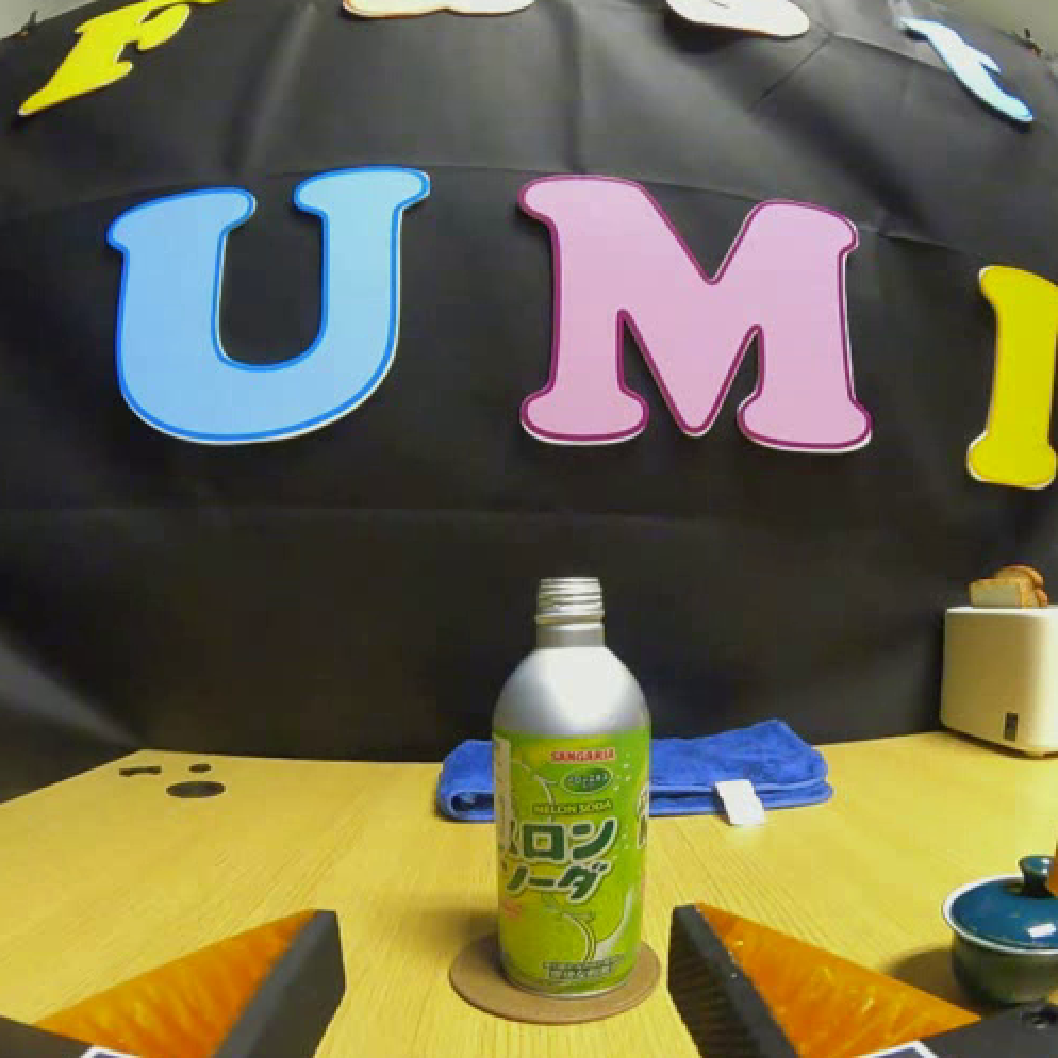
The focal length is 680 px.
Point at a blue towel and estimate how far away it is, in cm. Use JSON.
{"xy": [765, 756], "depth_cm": 55.8}
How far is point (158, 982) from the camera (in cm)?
9.8
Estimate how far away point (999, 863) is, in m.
0.31
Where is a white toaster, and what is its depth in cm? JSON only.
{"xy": [1020, 654], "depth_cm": 53.0}
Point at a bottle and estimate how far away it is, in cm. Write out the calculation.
Location: (575, 782)
Edge pixels: (494, 787), (650, 787)
Apparent size = 650 - 494 = 156 px
Actual size ≈ 5.9 cm
Distance = focal length * actual size / apparent size = 680 * 5.9 / 156 = 25.7 cm
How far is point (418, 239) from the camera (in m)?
0.54
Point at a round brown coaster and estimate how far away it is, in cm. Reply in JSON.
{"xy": [480, 980], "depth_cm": 26.2}
